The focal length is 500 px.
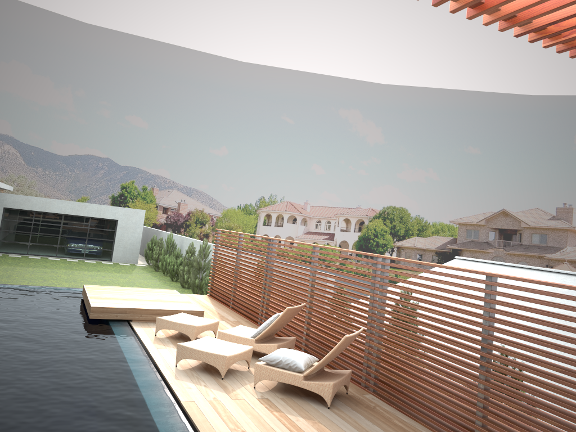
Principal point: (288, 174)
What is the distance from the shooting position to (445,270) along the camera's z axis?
1613cm

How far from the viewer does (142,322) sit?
8.87 meters

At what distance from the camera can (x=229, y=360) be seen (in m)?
6.23

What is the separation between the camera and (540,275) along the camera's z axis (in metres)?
13.7

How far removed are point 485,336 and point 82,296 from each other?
8.39 m

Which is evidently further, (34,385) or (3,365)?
(3,365)

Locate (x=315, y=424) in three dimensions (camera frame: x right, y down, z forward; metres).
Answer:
(0.28, 2.55, 5.06)

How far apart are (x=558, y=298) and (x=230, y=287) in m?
7.89

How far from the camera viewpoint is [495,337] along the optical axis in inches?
187

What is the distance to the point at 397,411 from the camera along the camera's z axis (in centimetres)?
575

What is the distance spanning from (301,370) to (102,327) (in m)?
3.97

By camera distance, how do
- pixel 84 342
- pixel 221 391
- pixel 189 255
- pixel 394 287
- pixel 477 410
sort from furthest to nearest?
pixel 189 255
pixel 84 342
pixel 394 287
pixel 221 391
pixel 477 410

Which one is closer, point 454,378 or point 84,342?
point 454,378

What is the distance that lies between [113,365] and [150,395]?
1.14 metres

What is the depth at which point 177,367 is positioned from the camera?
6462mm

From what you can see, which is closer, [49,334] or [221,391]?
[221,391]

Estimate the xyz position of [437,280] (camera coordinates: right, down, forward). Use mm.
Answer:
(1660, 1179, 5524)

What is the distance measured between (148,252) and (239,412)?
805 inches

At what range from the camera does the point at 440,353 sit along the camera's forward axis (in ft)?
17.7

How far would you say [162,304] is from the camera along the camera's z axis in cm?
956

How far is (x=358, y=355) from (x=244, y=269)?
4.67 metres

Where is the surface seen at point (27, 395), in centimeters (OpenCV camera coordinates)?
(-260, 220, 495)

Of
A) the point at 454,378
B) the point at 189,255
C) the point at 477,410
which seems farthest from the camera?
the point at 189,255
